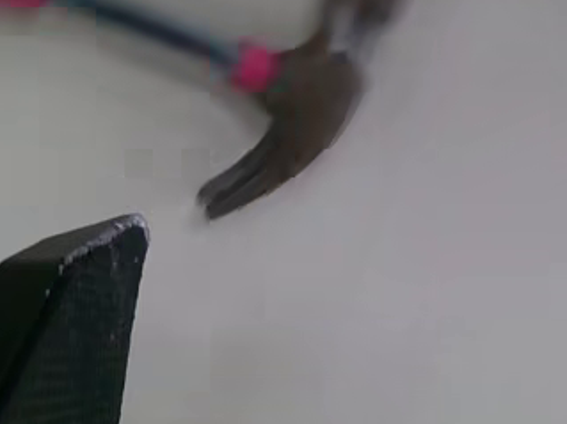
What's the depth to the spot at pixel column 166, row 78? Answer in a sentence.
From where the picture was taken, the spot at pixel column 166, row 78 is about 6.4 inches away.
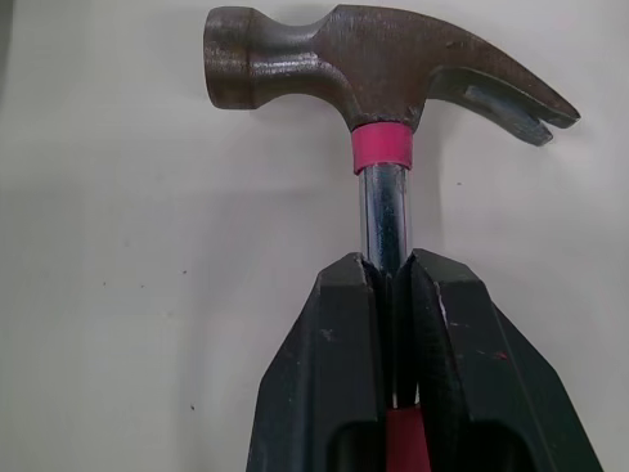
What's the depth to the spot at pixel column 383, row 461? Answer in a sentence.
From where the picture was taken, the spot at pixel column 383, row 461 is about 2.4 inches away.
